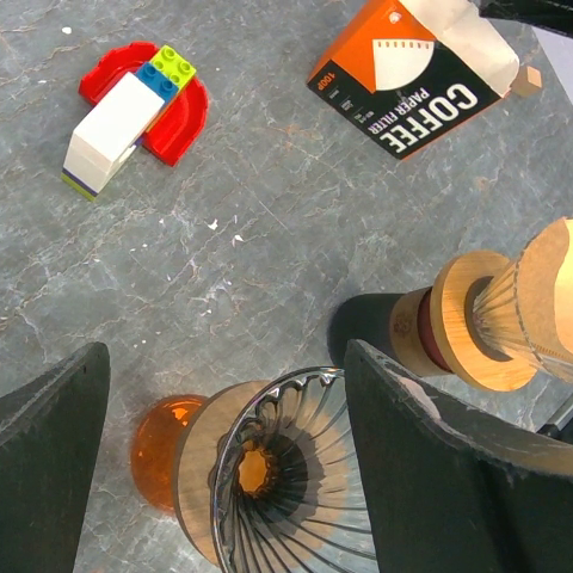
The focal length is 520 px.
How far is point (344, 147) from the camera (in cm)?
52.9
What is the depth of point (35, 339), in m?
0.370
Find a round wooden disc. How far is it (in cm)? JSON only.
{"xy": [217, 414], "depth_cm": 26.5}
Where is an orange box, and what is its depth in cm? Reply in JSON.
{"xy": [418, 65], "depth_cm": 45.1}
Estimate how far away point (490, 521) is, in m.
0.066
